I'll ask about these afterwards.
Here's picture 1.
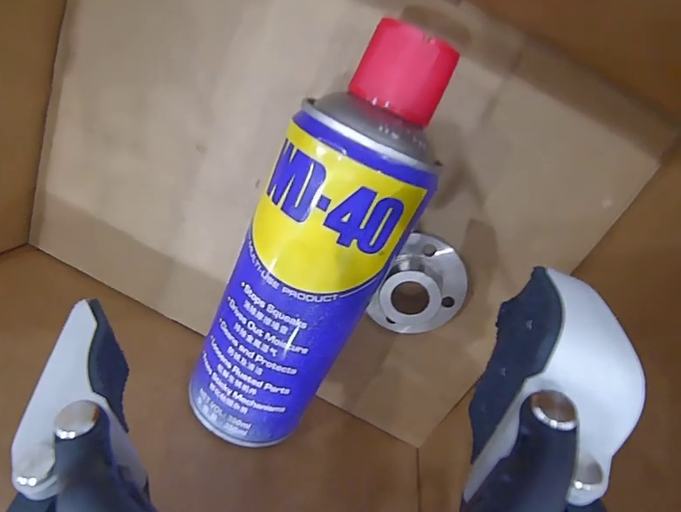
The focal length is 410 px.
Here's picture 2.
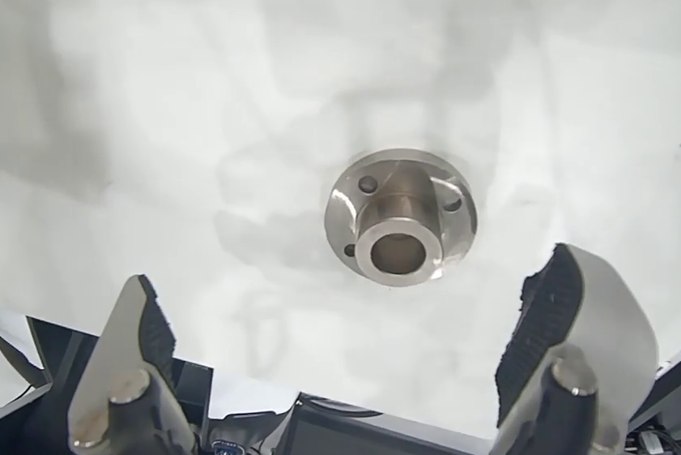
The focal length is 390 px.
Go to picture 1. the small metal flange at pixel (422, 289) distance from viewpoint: 0.20 metres
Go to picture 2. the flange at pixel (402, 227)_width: 0.06 metres
